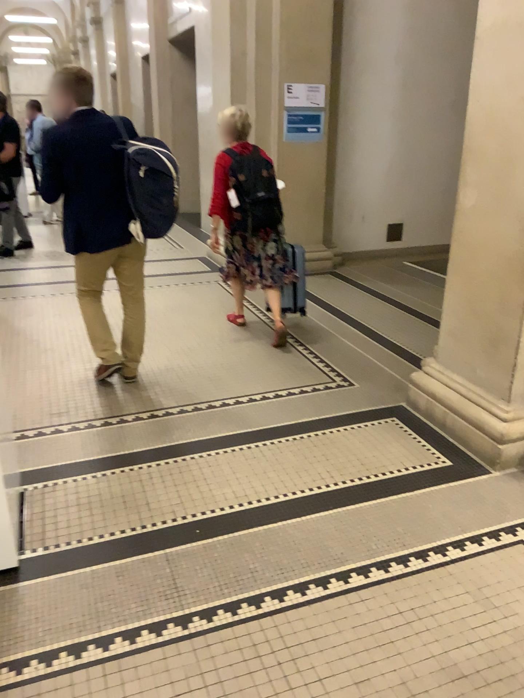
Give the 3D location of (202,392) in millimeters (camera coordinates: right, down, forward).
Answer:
(-354, 265, 3373)

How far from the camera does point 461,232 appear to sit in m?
2.78

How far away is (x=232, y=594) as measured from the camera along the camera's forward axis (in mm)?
1938

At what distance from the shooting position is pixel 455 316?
113 inches

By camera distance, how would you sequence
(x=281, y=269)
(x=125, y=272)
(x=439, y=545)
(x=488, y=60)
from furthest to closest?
(x=281, y=269) > (x=125, y=272) > (x=488, y=60) > (x=439, y=545)

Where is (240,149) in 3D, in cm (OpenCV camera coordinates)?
(-15, -130, 384)

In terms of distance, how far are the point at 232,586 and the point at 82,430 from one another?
134cm

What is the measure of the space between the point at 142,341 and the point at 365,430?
1.44 m

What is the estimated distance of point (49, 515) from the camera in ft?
7.56

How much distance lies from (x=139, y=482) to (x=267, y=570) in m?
0.77

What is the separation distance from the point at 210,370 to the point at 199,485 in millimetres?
1226

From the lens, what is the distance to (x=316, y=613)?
6.12 ft

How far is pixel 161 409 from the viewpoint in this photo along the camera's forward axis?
3.19m

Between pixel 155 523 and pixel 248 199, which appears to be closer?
pixel 155 523

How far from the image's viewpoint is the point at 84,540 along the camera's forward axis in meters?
2.18

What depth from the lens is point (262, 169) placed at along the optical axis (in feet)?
12.5

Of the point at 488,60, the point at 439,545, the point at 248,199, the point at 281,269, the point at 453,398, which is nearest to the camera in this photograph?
the point at 439,545

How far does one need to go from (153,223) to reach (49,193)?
0.54 meters

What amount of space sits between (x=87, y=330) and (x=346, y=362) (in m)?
1.64

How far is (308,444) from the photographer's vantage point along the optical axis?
287 centimetres

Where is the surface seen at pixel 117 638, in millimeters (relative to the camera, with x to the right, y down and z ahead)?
(-442, 884, 1767)

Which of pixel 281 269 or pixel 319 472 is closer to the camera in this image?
pixel 319 472

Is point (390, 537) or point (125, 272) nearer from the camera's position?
point (390, 537)
